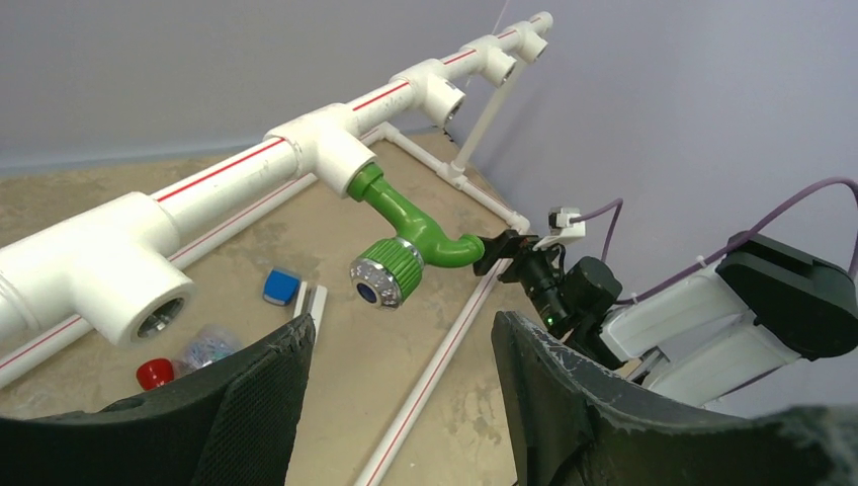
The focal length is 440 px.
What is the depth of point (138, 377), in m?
0.476
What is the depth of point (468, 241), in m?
0.305
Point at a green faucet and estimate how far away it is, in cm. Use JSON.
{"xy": [389, 265], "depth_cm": 25.0}
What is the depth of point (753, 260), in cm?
42.2
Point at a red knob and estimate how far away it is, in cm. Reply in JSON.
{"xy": [150, 367], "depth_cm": 47.8}
